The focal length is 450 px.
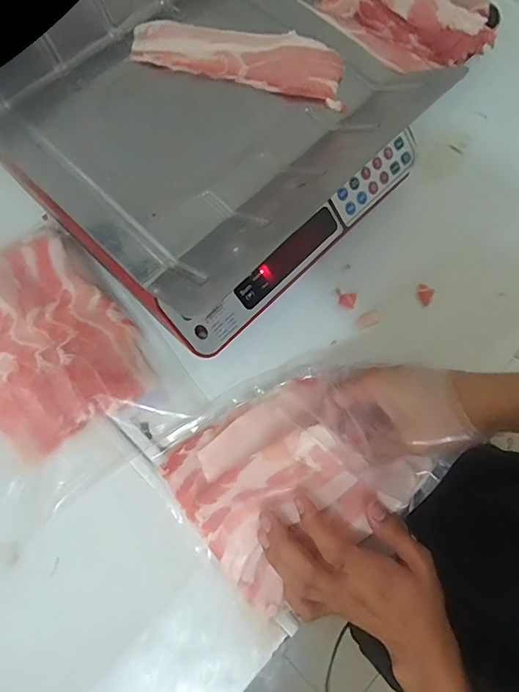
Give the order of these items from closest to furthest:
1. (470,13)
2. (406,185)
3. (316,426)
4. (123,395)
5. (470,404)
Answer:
1. (470,404)
2. (316,426)
3. (123,395)
4. (406,185)
5. (470,13)

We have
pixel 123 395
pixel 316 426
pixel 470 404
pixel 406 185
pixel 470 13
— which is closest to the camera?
pixel 470 404

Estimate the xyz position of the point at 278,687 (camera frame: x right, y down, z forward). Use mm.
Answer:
(53, 940, 1243)

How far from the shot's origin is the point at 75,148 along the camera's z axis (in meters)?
0.440

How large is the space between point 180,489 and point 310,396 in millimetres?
144

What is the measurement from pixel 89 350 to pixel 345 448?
0.853 ft

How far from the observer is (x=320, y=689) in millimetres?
1231

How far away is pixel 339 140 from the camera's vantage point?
1.392 feet

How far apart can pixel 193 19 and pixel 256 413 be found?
17.14 inches

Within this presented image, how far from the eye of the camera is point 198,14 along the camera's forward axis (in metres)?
0.497

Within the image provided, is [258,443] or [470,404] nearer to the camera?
[470,404]

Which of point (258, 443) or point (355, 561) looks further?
point (258, 443)

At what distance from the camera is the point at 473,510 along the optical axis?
55.4 cm

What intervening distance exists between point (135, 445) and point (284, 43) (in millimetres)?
431

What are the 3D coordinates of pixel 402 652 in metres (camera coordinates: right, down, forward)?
(0.120, 0.257, 0.379)

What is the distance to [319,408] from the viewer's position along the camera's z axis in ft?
1.295

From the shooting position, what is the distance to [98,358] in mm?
440

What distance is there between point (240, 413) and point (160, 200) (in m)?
0.213

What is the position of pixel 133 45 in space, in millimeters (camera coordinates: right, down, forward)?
(-130, -311, 468)

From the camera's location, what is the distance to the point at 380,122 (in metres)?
0.407

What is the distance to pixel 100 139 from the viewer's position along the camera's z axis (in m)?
0.448

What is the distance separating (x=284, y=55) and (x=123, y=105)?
6.73 inches
